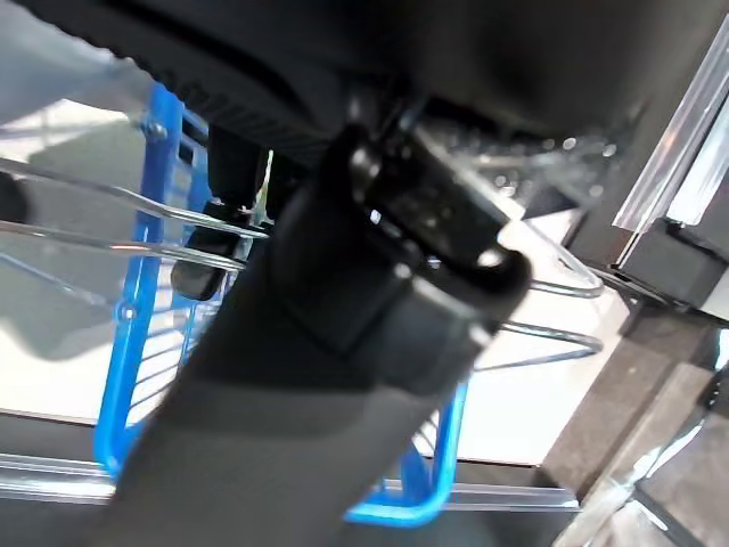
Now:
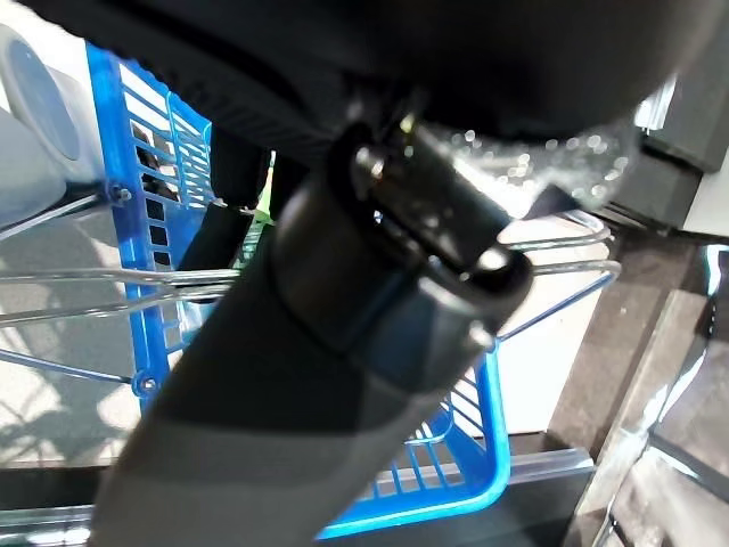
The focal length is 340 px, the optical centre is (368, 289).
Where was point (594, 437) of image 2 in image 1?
[582, 480]
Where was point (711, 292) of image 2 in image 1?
[718, 368]
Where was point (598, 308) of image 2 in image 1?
[609, 363]
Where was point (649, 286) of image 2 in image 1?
[660, 354]
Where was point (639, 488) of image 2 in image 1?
[616, 535]
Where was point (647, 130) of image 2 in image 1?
[682, 224]
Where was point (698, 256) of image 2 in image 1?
[711, 336]
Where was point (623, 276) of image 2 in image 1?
[637, 340]
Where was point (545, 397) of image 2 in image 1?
[543, 435]
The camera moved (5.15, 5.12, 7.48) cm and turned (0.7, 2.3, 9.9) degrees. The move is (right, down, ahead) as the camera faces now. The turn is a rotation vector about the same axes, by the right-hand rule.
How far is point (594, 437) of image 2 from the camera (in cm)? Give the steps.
In image 1: (582, 480)
Lens distortion: small
Corrected for the turn = (582, 480) rotated by (-0.7, -2.3, -9.9) degrees = (594, 443)
Parallax in y = 443 - 437 = 6 px, too small to triangulate
Depth by eye ≈ 81.6 cm
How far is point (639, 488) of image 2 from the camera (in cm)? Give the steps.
In image 1: (616, 535)
Lens distortion: small
Corrected for the turn = (616, 535) rotated by (-0.7, -2.3, -9.9) degrees = (635, 490)
Parallax in x = 635 - 639 = -4 px, too small to triangulate
Depth by eye ≈ 84.8 cm
